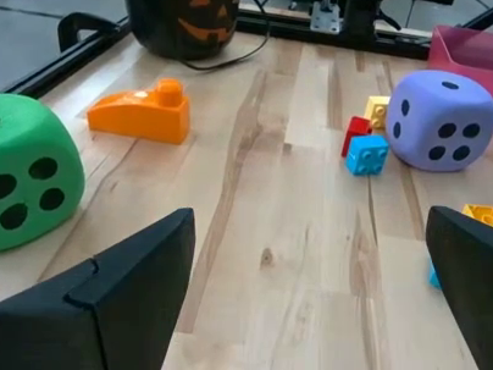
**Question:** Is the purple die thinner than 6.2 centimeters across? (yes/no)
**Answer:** no

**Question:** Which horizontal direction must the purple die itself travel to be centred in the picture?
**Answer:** left

